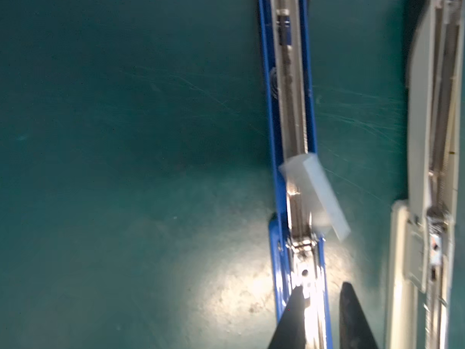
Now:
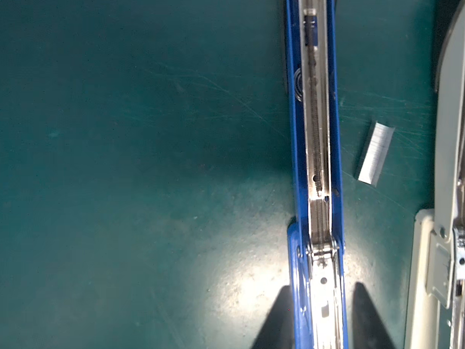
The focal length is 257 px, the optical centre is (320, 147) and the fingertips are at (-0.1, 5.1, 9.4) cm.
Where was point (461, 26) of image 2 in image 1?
[427, 25]
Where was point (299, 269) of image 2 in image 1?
[280, 263]
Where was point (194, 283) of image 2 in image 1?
[175, 283]
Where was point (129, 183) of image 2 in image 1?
[106, 185]
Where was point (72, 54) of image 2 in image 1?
[42, 57]
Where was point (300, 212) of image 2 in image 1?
[280, 207]
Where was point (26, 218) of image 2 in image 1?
out of view
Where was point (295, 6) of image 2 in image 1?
[268, 6]
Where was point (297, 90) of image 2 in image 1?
[273, 89]
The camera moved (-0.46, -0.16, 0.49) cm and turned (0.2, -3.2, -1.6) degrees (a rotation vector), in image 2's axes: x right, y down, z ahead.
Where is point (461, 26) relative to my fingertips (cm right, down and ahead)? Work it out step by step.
In image 1: (427, 25)
Lens distortion: small
Corrected for the turn = (427, 25) rotated by (-0.2, 3.2, 1.6) degrees = (448, 26)
Disparity in x = 448 − 461 = -13 px
Pixels from centre = 448 − 320 = 128 px
Depth = (focal length × move right − pixels from centre × move ahead) / disparity = (257 × (-0.46) − 128 × 0.49) / (-13) = (-118.22 − 62.72) / (-13) = -180.94 / (-13) = 13.9 cm
Right of the camera ≈ 7.6 cm
Down from the camera ≈ -6.2 cm
From the fingertips = (right, down, depth) − fingertips = (7.6, -6.2, 13.9) − (-0.1, 5.1, 9.4) = (7.7, -11.3, 4.5) cm
Would the fingertips close on that exact spot? no
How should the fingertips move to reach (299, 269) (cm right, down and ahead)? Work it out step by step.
In image 1: (280, 263)
Lens distortion: small
Corrected for the turn = (280, 263) rotated by (-0.2, 3.2, 1.6) degrees = (291, 262)
Disparity in x = 291 − 299 = -8 px, too small to triangulate
Depth ≈ 14.5 cm
Right of the camera ≈ -1.2 cm
Down from the camera ≈ 6.4 cm
From the fingertips = (right, down, depth) − fingertips = (-1.2, 6.4, 14.5) − (-0.1, 5.1, 9.4) = (-1.1, 1.3, 5.1) cm
Would the fingertips close on that exact spot? no
